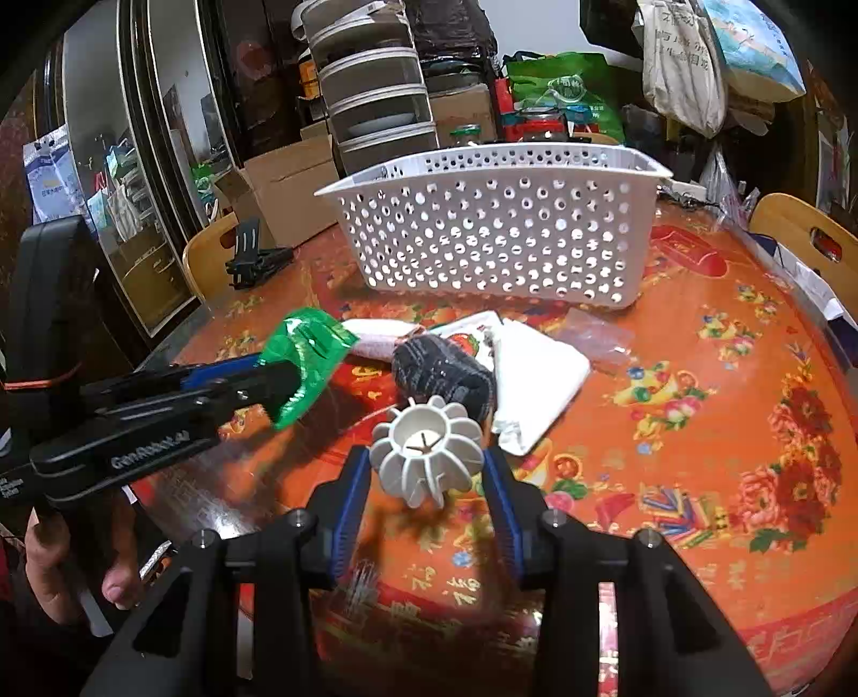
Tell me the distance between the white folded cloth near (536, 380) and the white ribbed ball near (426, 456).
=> 94 millimetres.
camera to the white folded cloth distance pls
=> 178 millimetres.
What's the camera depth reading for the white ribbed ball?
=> 111 millimetres.
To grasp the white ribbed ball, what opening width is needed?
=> 42 millimetres.
